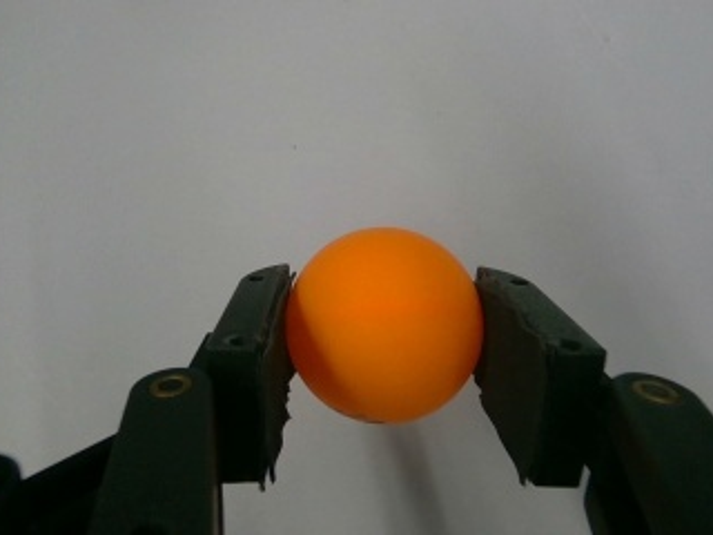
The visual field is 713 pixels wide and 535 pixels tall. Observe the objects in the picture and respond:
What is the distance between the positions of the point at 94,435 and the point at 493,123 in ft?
0.57

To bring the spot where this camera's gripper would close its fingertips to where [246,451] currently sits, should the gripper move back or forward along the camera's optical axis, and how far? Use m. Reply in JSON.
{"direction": "back", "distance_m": 0.045}

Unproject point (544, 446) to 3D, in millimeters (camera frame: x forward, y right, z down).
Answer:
(65, 25, 24)

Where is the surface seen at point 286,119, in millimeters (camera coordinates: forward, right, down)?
(187, -27, -58)

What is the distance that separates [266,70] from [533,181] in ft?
0.37

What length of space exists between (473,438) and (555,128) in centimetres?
11.2

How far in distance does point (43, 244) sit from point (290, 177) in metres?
0.10

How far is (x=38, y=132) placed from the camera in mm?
193

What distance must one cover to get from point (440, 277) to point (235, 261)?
0.11m

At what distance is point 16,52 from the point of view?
208 mm

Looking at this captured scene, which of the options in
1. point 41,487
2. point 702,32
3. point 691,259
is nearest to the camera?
point 41,487

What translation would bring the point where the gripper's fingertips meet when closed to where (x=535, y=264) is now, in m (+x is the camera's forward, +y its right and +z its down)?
(0.048, 0.055, -0.008)

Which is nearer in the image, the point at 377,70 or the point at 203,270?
the point at 203,270

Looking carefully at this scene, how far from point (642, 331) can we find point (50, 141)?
0.749ft

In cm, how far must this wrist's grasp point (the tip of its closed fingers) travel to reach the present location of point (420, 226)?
6.3

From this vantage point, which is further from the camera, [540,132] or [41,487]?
[540,132]

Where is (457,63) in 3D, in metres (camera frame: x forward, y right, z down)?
(0.190, 0.039, -0.079)

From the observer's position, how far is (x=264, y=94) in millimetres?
191

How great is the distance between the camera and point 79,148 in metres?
0.19

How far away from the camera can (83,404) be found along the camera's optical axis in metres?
0.16

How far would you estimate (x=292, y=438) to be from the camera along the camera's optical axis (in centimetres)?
14.9

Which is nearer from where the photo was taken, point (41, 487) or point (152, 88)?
point (41, 487)

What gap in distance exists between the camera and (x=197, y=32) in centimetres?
20.5

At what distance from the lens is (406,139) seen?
0.18 m

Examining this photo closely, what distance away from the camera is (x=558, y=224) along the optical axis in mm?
165

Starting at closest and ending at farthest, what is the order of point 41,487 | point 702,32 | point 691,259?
point 41,487, point 691,259, point 702,32

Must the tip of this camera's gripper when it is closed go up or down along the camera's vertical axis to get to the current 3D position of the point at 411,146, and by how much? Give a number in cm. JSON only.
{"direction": "up", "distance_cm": 5.1}
